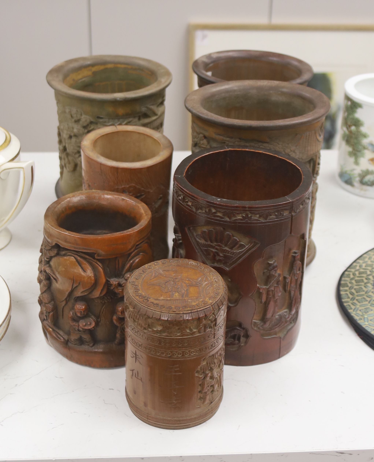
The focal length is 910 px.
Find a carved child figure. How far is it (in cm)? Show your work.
Pixel: (81, 325)
Opposite edges: (80, 301), (82, 343)
Apparent span = √((82 − 80)² + (343 − 301)²) = 42 px
True span ≈ 3.5 cm
Distance from the camera = focal length × true span / apparent span = 910 × 3.5 / 42 = 75.8 cm
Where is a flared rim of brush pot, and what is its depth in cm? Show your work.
Pixel: (259, 91)
Opposite edges: (184, 101), (329, 105)
Apparent span = √((329 − 184)² + (105 − 101)²) = 145 px
True span ≈ 14.0 cm
Distance from the camera = focal length × true span / apparent span = 910 × 14.0 / 145 = 87.9 cm
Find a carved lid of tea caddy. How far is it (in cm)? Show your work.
Pixel: (176, 291)
Opposite edges: (125, 288), (226, 294)
Apparent span = √((226 − 125)² + (294 − 288)²) = 101 px
True span ≈ 7.8 cm
Distance from the camera = focal length × true span / apparent span = 910 × 7.8 / 101 = 70.3 cm
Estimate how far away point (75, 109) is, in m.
0.927
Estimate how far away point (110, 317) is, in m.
0.771
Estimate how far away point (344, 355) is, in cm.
82.6
